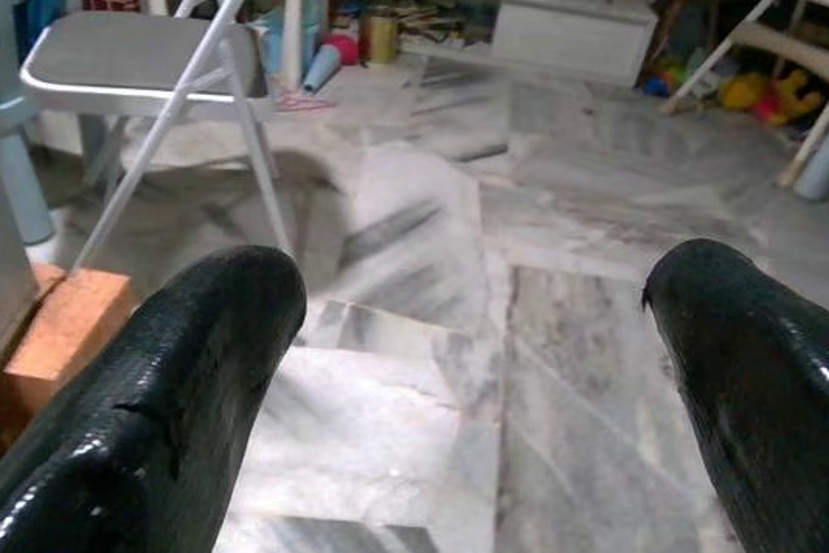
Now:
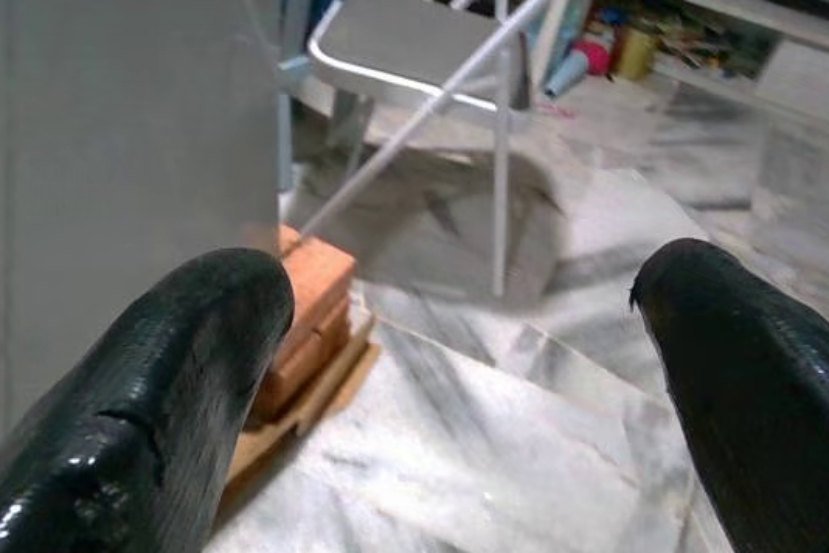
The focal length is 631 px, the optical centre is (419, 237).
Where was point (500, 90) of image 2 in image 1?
[231, 81]
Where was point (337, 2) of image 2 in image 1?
[46, 28]
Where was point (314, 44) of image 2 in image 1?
[25, 72]
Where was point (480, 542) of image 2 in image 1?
[323, 504]
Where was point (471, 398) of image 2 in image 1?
[287, 380]
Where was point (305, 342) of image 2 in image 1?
hidden
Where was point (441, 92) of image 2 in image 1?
[173, 94]
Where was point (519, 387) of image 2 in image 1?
[332, 357]
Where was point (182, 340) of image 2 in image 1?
on the gripper
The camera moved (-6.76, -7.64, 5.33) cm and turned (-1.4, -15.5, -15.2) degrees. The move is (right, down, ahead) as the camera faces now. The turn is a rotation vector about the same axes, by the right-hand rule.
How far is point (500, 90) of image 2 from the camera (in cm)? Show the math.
Match in image 1: (231, 81)
Lens distortion: small
Corrected for the turn = (231, 81) rotated by (1.4, 15.5, 15.2) degrees = (452, 49)
Shift in x = 452 - 500 = -48 px
Pixels from centre = 452 - 419 = 33 px
Depth = (focal length · move right - pixels from centre · move ahead) / shift = (631 · (-6.76) - 33 · 5.33) / (-48) = (-4265.56 - 175.89) / (-48) = -4441.45 / (-48) = 92.5 cm
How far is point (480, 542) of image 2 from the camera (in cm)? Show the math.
Match in image 1: (323, 504)
Lens distortion: small
Corrected for the turn = (323, 504) rotated by (1.4, 15.5, 15.2) degrees = (430, 470)
Shift in y = 470 - 542 = -72 px
Pixels from centre = 470 - 237 = 233 px
Depth = (focal length · move down - pixels from centre · move ahead) / shift = (631 · (-7.64) - 233 · 5.33) / (-72) = (-4820.84 - 1241.89) / (-72) = -6062.73 / (-72) = 84.2 cm
